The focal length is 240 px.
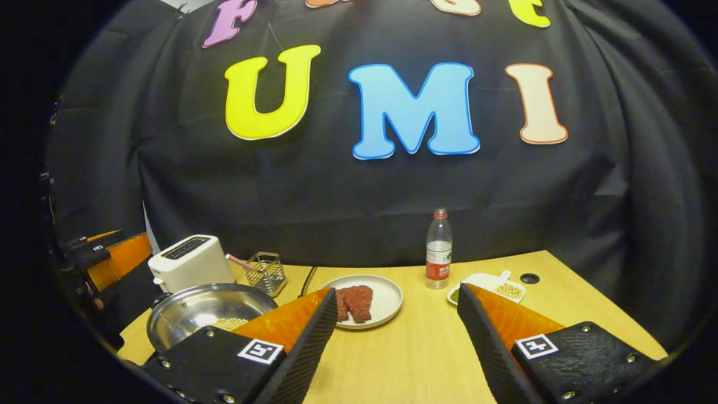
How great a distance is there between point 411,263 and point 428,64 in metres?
0.659

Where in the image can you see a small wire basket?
(265, 273)

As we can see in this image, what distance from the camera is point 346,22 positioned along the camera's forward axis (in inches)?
21.60

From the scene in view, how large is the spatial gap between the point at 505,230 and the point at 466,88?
0.479m

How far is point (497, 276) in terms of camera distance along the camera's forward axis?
523 millimetres

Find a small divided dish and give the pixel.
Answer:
(487, 285)

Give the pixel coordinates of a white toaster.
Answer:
(188, 262)

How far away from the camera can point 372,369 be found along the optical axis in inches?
12.50

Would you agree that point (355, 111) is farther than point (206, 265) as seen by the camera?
Yes

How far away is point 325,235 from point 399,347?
0.409m

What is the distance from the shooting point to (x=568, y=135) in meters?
0.486

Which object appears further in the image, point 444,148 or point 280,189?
point 280,189

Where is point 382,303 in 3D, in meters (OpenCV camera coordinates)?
(0.046, 0.267, 0.505)

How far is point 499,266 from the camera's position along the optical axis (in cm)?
56.7

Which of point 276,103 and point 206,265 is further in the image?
point 276,103

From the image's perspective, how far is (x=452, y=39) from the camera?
1.688 ft

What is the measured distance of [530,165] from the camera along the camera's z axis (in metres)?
0.541

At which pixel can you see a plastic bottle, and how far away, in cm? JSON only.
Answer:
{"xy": [438, 251], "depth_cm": 51.3}

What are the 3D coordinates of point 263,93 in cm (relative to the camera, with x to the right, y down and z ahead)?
(-30.8, -36.9, 62.3)

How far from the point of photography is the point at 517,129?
532mm

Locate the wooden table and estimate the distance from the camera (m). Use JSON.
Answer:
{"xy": [405, 373], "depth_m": 0.298}

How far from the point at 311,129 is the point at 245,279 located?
1.721ft
